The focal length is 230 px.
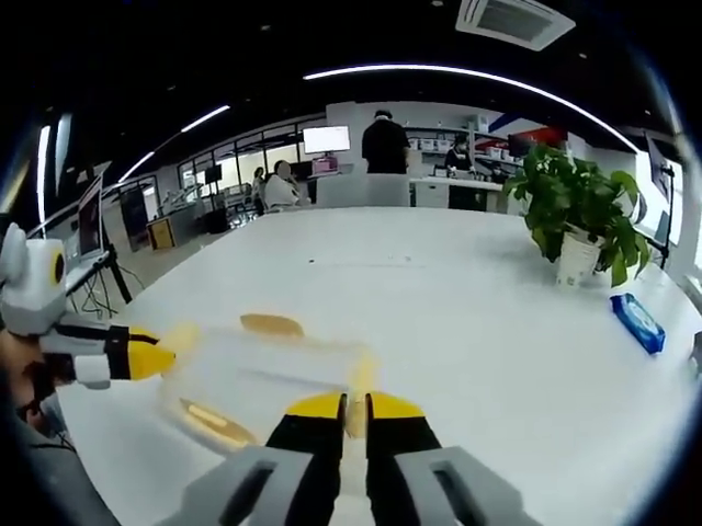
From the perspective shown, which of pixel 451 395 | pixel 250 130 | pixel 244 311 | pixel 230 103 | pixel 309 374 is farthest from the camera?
pixel 250 130

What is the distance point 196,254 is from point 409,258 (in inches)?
27.04

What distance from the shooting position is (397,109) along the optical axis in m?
3.71

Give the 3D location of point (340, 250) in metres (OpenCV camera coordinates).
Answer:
(-0.029, -0.075, 0.552)

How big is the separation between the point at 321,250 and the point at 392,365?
1.271 feet

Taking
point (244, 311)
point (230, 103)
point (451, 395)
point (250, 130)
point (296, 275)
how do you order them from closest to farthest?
point (451, 395), point (244, 311), point (296, 275), point (230, 103), point (250, 130)

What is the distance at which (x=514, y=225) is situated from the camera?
73.0 centimetres

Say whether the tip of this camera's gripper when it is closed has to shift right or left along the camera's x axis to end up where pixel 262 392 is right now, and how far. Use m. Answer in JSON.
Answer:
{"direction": "left", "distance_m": 0.108}

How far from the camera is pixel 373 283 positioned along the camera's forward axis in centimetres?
40.3

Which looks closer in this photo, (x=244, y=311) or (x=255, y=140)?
(x=244, y=311)

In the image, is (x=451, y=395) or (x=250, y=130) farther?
(x=250, y=130)

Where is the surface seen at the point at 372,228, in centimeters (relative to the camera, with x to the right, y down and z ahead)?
(6.1, -16.7, 70.9)

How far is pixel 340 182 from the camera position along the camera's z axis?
1.01m

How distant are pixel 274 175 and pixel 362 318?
2455mm

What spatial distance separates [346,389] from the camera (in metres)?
0.20

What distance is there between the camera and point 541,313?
0.900 ft

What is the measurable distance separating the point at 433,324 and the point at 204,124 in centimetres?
577.5

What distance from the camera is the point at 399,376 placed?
22.5 cm

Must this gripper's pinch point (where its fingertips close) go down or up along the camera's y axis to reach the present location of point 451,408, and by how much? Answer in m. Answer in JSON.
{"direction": "down", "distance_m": 0.065}

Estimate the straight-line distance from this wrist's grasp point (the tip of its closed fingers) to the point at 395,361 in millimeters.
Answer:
128

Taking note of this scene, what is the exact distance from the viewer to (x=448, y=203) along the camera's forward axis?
8.173 ft

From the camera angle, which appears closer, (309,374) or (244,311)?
(309,374)

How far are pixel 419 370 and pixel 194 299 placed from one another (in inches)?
17.15

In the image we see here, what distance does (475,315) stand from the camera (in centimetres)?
29.8

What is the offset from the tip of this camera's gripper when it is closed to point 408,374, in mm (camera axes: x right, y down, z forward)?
(48, 43, 99)

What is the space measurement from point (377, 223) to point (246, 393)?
67.3 cm

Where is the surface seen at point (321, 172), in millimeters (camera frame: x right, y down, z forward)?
(-410, -1450, 2804)
